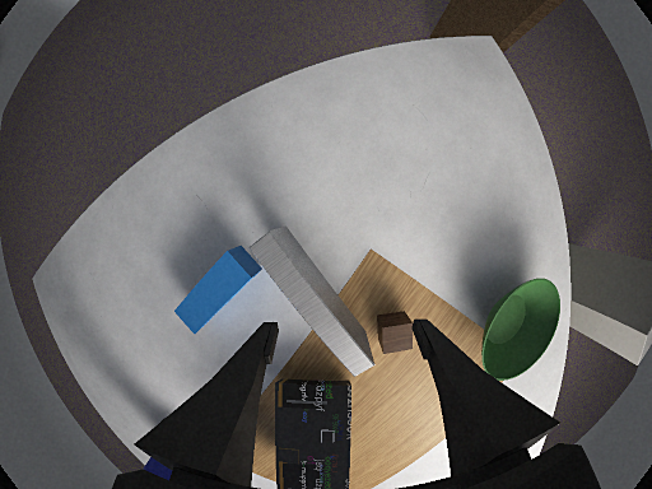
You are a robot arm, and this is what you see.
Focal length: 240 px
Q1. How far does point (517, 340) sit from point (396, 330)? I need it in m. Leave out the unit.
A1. 0.150

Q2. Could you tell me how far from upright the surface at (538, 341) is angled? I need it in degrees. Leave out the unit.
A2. 34

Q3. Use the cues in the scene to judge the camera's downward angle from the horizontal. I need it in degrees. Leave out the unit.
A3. 82

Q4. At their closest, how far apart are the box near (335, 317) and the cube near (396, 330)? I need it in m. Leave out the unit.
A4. 0.010

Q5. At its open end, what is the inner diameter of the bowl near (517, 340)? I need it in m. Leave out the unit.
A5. 0.099

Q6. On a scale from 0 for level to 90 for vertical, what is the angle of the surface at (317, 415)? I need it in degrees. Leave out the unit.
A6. 31

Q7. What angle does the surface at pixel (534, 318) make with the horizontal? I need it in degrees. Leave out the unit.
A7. 51

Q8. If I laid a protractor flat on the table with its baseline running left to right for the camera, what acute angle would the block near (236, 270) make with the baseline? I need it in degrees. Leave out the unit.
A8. 42

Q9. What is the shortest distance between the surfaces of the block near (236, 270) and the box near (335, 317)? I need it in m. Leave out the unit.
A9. 0.021

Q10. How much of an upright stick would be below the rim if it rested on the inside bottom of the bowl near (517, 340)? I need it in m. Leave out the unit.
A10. 0.032

